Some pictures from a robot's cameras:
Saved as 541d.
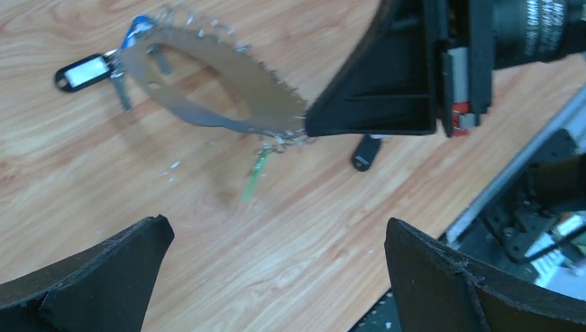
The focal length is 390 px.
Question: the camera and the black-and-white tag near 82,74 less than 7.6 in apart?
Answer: no

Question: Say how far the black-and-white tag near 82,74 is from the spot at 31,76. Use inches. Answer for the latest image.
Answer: ~1.5 in

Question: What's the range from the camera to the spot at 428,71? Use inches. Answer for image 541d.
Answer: ~8.0 in

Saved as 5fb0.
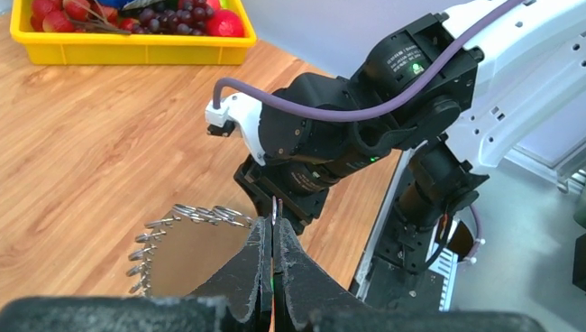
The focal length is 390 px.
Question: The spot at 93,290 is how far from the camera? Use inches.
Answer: ~16.2 in

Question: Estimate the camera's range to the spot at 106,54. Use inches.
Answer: ~24.1 in

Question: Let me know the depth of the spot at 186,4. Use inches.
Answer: ~25.8 in

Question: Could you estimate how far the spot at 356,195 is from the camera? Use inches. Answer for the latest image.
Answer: ~23.8 in

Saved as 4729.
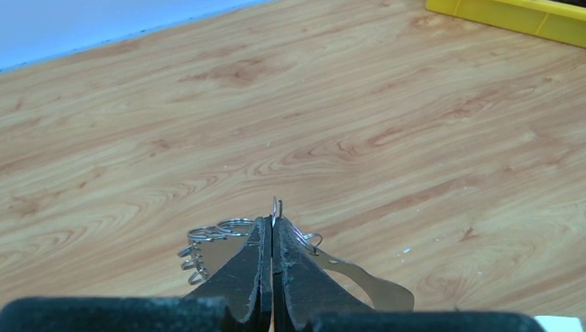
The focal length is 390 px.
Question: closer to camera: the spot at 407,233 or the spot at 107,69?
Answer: the spot at 407,233

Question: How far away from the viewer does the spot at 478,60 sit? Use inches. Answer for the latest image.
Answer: ~23.7 in

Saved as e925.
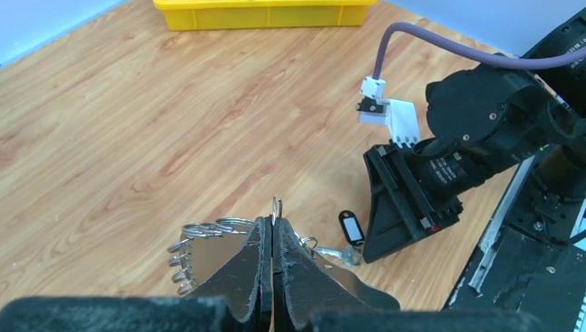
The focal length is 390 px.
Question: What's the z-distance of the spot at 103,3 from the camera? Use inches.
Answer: ~27.6 in

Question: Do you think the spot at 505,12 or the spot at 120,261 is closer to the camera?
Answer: the spot at 120,261

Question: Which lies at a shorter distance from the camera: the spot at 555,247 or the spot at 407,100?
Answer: the spot at 555,247

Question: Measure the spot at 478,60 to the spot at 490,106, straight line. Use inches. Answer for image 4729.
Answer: ~3.6 in

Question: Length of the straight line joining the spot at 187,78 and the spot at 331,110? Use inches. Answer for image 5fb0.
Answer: ~17.5 in

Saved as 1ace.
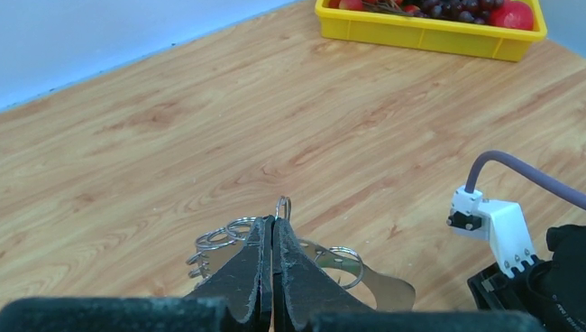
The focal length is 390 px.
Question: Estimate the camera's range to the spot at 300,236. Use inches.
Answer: ~18.6 in

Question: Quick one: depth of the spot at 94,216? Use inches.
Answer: ~19.1 in

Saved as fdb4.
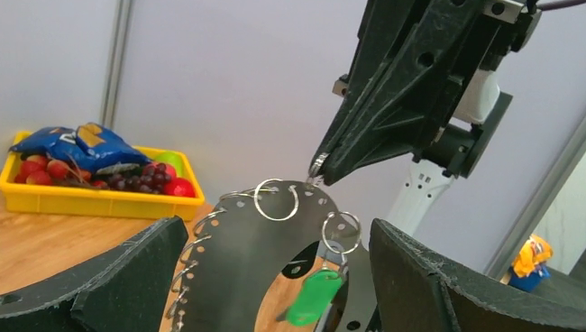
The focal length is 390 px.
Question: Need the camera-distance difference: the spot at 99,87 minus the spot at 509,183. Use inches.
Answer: ~7.7 in

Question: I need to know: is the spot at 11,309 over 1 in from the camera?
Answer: yes

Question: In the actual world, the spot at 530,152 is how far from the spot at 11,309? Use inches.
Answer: ~34.6 in

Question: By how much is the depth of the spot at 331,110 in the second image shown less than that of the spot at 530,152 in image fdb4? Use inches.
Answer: 19.1 in

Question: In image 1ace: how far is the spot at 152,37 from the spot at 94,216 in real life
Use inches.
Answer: ~14.6 in

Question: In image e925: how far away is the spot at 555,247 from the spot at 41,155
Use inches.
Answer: ~25.7 in

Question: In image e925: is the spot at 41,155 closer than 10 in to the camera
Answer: no

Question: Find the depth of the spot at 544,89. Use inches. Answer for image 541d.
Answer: ~21.2 in

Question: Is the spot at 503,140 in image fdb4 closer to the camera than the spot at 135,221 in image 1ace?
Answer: no

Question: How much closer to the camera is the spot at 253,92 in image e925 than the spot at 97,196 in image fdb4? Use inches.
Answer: 4.6 in

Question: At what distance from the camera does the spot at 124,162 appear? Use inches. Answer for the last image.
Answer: ~32.6 in

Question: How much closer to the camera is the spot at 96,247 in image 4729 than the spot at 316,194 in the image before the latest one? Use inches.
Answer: 2.6 in

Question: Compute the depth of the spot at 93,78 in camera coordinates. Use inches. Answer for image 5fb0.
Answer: ~23.9 in

